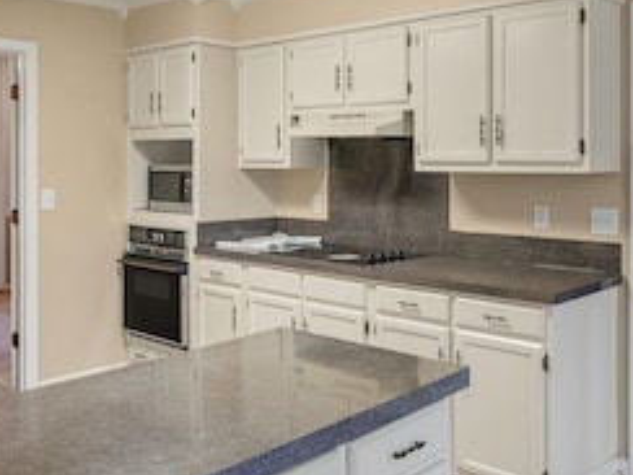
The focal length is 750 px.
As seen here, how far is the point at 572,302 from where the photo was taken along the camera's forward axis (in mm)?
2911

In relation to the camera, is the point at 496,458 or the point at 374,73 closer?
the point at 496,458

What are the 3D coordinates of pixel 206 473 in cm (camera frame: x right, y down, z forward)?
(-17, 37, 127)

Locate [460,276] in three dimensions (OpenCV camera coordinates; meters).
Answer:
(0.62, 0.16, 3.20)

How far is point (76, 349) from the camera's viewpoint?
15.7 ft

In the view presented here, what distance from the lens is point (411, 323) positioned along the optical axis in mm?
3277

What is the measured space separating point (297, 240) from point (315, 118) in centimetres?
76

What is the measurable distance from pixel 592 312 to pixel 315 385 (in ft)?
5.79

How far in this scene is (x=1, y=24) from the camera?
14.2 ft

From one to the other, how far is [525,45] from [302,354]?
1831 mm

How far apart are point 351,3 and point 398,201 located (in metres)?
1.09

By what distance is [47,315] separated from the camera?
4.65 metres

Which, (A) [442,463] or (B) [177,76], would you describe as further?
(B) [177,76]

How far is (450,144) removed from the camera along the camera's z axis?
11.1 ft

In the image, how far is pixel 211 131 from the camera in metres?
4.43

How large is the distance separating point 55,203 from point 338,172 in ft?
5.64

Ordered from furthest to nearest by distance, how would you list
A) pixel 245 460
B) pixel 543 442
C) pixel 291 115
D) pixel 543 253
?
pixel 291 115 → pixel 543 253 → pixel 543 442 → pixel 245 460

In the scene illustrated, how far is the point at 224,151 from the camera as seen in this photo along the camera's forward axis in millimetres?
4502

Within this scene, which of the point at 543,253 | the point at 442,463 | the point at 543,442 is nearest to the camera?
the point at 442,463

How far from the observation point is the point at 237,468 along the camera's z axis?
130 centimetres

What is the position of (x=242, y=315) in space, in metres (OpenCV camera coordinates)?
(-0.38, 0.40, 4.11)

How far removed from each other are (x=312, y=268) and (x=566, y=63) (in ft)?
5.06
